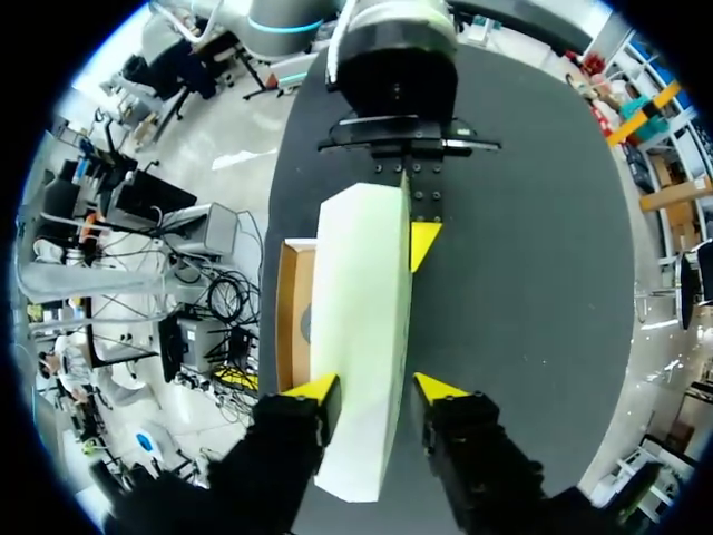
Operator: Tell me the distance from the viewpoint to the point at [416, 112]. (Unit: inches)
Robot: 4.9 inches
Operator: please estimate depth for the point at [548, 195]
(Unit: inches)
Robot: 10.6 inches
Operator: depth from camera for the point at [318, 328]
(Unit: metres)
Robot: 0.128 metres
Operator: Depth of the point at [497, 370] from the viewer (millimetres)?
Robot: 268 millimetres
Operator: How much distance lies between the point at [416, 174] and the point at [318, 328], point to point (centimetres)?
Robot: 11.8 centimetres
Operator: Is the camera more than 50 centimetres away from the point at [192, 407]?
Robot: Yes
